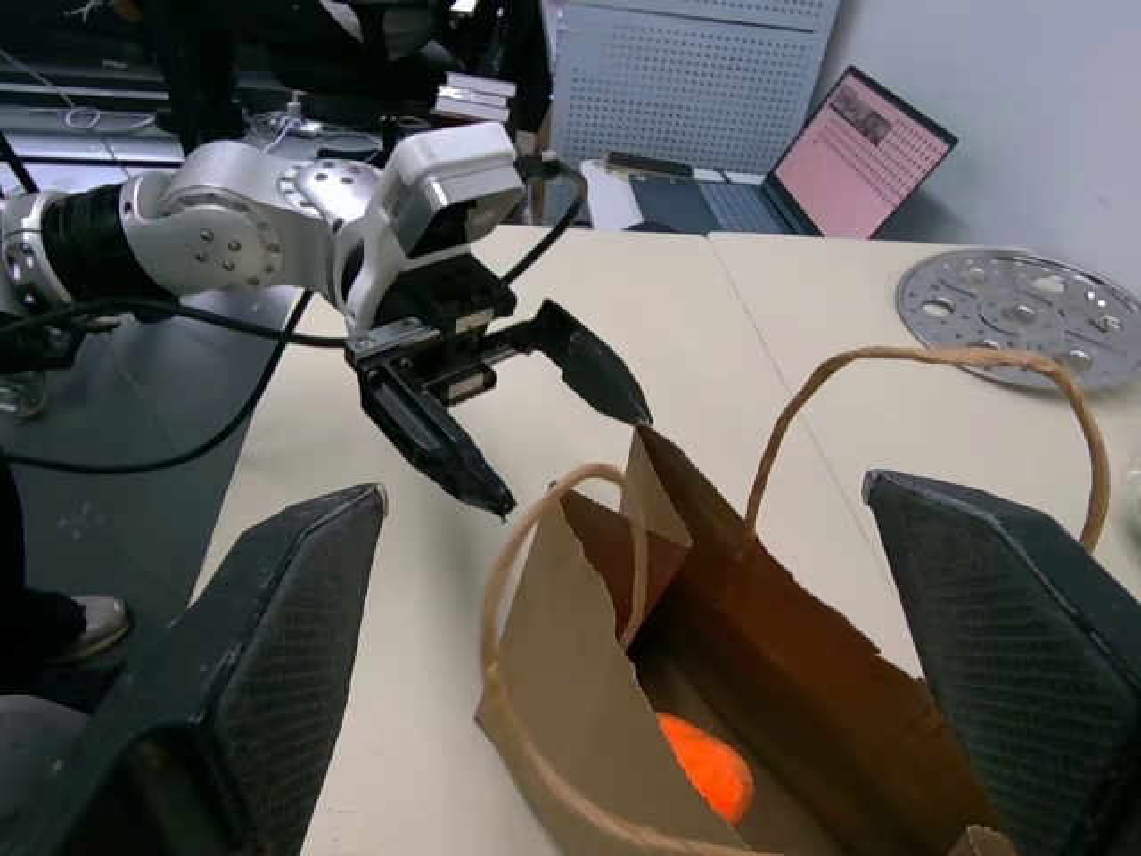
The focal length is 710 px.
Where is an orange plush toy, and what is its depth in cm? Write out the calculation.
Pixel: (715, 767)
Endpoints: (670, 716), (747, 806)
Apparent span = √((747 − 670)² + (806 − 716)²) = 118 px
Physical span ≈ 4.7 cm
Distance = focal length × physical span / apparent span = 710 × 4.7 / 118 = 28.3 cm
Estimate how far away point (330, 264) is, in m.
0.31
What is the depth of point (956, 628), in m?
0.08
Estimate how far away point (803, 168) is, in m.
1.11
